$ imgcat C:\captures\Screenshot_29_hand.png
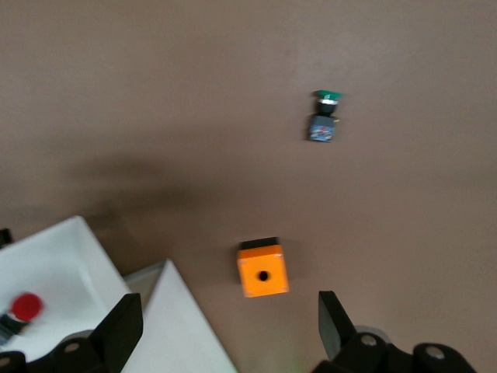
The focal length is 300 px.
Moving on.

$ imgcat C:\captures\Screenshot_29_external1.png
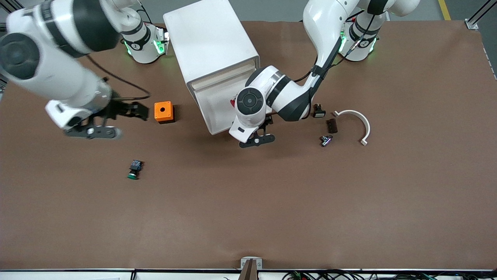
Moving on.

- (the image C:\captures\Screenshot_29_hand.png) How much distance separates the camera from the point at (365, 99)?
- 48.9 cm
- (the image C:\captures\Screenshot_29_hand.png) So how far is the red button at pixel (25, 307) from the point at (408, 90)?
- 65.7 cm
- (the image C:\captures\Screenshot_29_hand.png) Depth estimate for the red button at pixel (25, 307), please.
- 41.0 cm
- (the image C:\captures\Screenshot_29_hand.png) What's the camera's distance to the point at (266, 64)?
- 47.4 cm
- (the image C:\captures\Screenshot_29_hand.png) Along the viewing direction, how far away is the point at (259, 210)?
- 54.7 cm
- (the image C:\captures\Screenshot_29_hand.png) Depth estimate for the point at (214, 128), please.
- 50.4 cm
